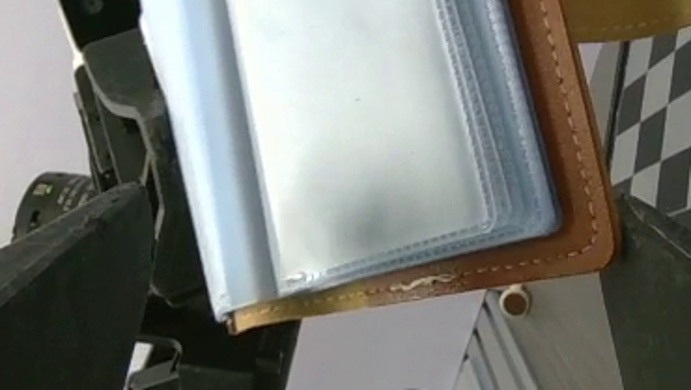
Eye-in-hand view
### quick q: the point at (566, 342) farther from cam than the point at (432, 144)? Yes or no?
yes

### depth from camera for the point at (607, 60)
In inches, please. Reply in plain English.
Its depth is about 23.5 inches.

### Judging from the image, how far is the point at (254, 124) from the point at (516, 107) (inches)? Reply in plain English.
My estimate is 2.5 inches.

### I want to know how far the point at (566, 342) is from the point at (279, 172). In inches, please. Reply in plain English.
Just about 17.9 inches.

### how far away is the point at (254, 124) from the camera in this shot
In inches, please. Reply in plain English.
About 6.8 inches from the camera.

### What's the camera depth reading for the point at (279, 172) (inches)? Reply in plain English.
Roughly 6.6 inches from the viewpoint.

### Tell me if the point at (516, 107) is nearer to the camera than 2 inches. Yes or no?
no

